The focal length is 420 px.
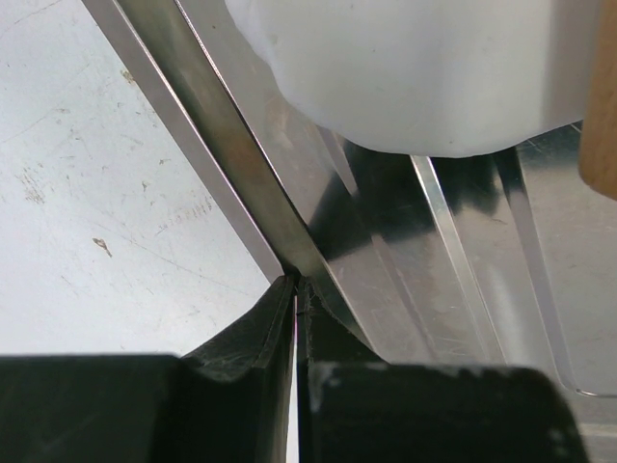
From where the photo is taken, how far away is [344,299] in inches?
6.28

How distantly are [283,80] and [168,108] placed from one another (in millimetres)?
48

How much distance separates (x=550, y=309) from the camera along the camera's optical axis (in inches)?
5.14

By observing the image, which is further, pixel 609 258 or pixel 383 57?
pixel 609 258

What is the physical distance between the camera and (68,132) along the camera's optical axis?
0.16 metres

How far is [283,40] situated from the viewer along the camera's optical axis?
0.300 ft

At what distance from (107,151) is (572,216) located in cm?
15.5

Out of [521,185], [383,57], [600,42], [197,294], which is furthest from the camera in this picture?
[197,294]

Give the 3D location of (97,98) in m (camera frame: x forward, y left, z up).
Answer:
(0.143, 0.072, 0.045)

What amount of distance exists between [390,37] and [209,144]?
0.222ft

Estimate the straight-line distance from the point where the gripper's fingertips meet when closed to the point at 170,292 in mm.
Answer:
83

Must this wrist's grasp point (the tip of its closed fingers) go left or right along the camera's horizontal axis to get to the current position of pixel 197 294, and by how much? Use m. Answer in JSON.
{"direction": "left", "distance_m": 0.048}

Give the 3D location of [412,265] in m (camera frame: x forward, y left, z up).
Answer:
(0.139, -0.035, -0.011)

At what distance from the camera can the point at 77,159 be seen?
16.5cm

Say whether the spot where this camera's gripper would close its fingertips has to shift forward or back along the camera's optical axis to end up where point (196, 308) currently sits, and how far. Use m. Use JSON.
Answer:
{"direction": "forward", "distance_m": 0.054}

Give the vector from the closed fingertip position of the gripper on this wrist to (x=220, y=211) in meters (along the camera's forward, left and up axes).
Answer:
(0.008, 0.029, 0.026)

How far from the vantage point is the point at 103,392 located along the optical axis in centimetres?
3.1

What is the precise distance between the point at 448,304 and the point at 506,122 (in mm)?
73

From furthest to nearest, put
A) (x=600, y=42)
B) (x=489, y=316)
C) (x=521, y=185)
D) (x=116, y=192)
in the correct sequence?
(x=116, y=192), (x=489, y=316), (x=521, y=185), (x=600, y=42)

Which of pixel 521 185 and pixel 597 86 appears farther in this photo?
pixel 521 185

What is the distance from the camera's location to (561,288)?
12.5 centimetres

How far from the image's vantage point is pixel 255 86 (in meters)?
0.12

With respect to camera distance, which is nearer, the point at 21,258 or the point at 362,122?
the point at 362,122

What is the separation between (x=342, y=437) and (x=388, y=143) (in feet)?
0.27

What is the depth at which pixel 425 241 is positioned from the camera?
13.1 cm

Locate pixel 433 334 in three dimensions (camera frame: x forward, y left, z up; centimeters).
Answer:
(15.5, -4.7, -3.9)
